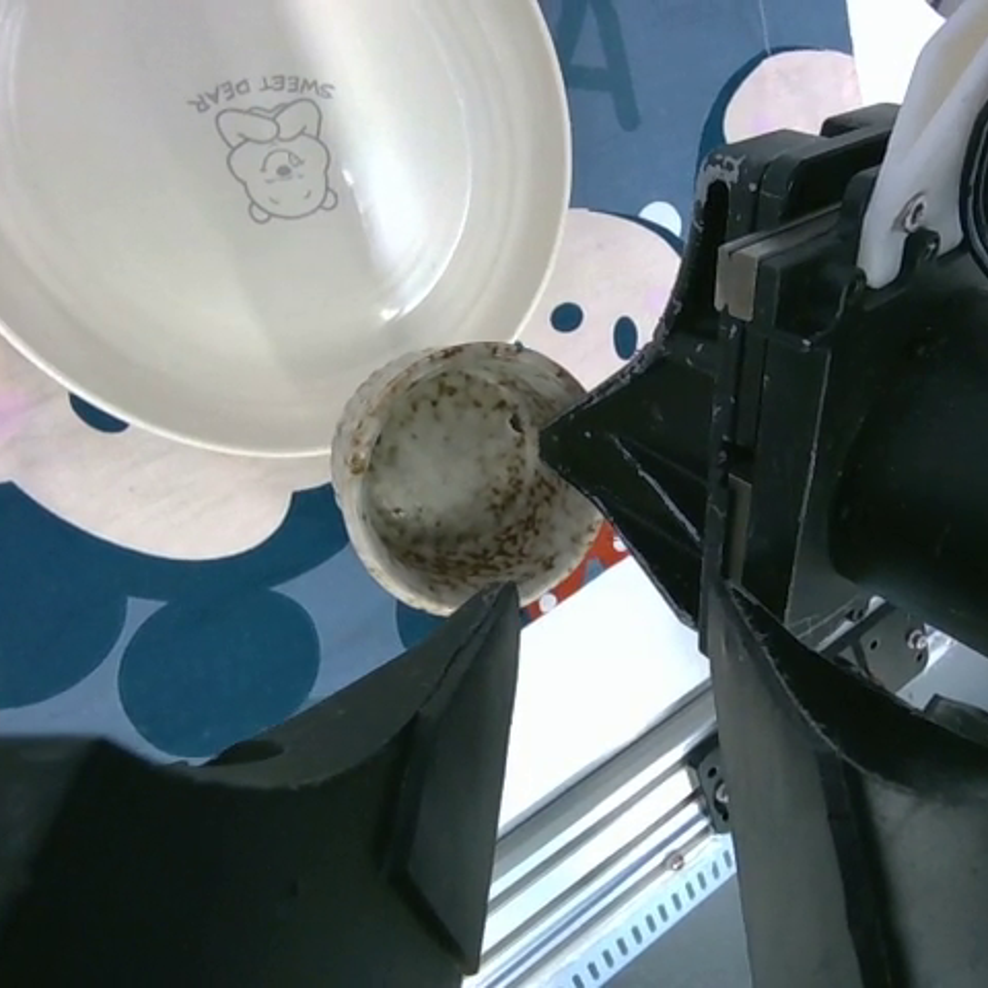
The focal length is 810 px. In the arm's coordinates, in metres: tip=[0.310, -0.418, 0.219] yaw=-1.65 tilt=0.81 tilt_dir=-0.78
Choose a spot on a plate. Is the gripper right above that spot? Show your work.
Plate: at (215, 206)
Where the gripper would land: (419, 482)
Error right in the image ≈ -0.031 m
Error up in the image ≈ 0.079 m
Image right, in the arm's axes = (cos(yaw), sin(yaw)) = (cos(-1.65), sin(-1.65)) = (-0.079, -0.997)
Image up, in the arm's axes = (-sin(yaw), cos(yaw)) = (0.997, -0.079)
Move = error right · image right + error up · image up = -0.031 · (-0.079, -0.997) + 0.079 · (0.997, -0.079) = (0.081, 0.025) m
New position = tip + move = (0.310, -0.418) + (0.081, 0.025) = (0.391, -0.393) m
Length of the move = √(0.081² + 0.025²) = 0.085 m
Lined up (within 0.02 m)? 0.085 ≥ 0.02, so no
